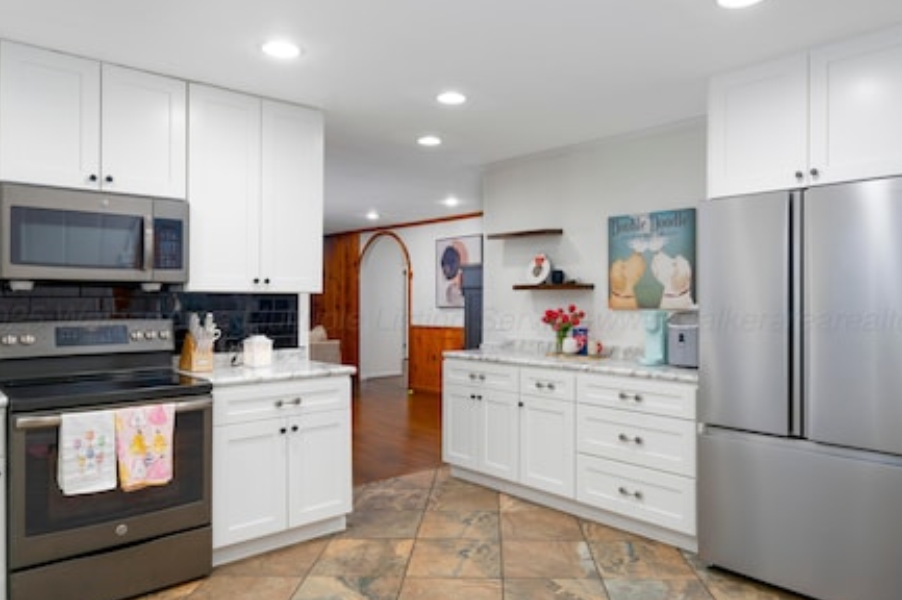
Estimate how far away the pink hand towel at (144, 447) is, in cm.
268.9
